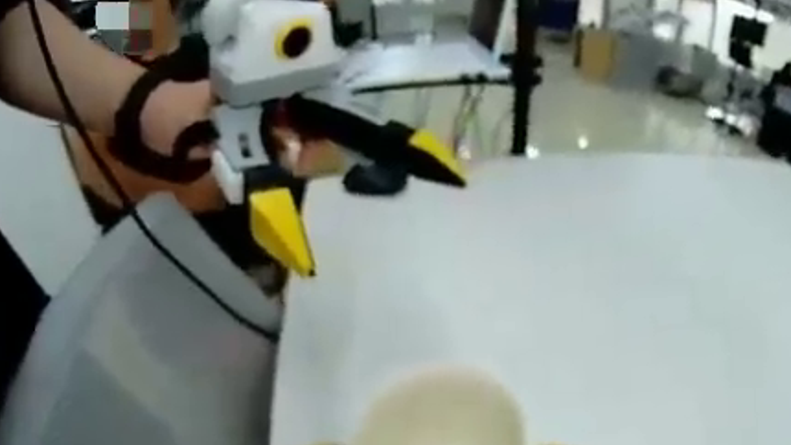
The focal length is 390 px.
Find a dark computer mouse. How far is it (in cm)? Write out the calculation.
Pixel: (366, 179)
Endpoints: (343, 180), (407, 180)
Size in pixels = 407 - 343 = 64 px
True size ≈ 9.4 cm
Depth = focal length · true size / size in pixels = 390 · 9.4 / 64 = 57.3 cm
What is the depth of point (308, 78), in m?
0.23
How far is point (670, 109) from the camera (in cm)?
374.9
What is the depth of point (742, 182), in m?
0.60
